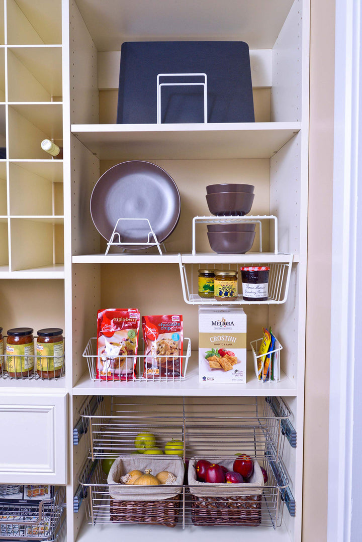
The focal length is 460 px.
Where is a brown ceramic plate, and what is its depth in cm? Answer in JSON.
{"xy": [135, 202], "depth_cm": 128.7}
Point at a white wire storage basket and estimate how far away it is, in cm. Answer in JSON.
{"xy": [185, 425], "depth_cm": 141.9}
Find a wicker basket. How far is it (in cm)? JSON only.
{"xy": [226, 499], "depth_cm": 122.7}
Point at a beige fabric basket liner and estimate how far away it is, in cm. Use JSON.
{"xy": [142, 466], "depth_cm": 134.2}
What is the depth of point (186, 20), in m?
1.278
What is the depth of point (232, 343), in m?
1.201
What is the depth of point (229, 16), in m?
1.261
